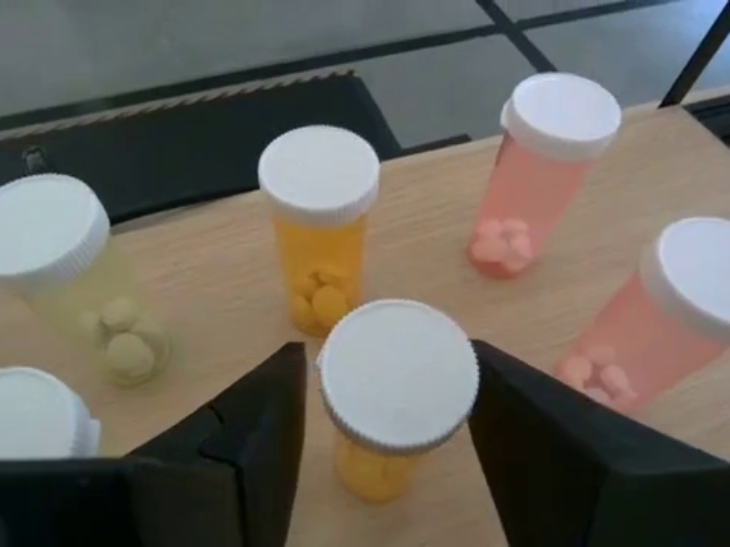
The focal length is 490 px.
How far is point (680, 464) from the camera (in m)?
0.055
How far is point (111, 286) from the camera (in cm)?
11.5
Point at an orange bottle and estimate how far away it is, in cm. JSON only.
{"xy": [396, 397], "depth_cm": 7.9}
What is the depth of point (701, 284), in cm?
9.2
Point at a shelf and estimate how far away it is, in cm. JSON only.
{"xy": [212, 297], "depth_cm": 16.2}
